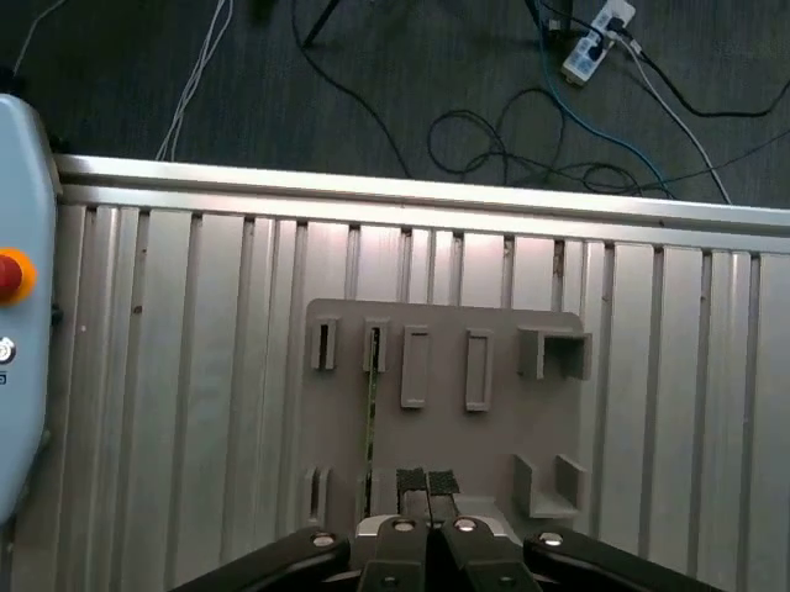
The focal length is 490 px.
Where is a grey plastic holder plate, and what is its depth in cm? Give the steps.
Location: (478, 382)
Edge pixels: (303, 413), (578, 424)
Apparent span = √((578 - 303)² + (424 - 413)²) = 275 px
True span ≈ 20.7 cm
Distance = focal length × true span / apparent span = 490 × 20.7 / 275 = 36.9 cm
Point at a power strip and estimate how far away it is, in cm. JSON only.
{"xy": [580, 67], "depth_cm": 122.1}
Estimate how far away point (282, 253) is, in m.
0.371
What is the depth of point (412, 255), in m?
0.374
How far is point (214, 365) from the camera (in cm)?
36.5
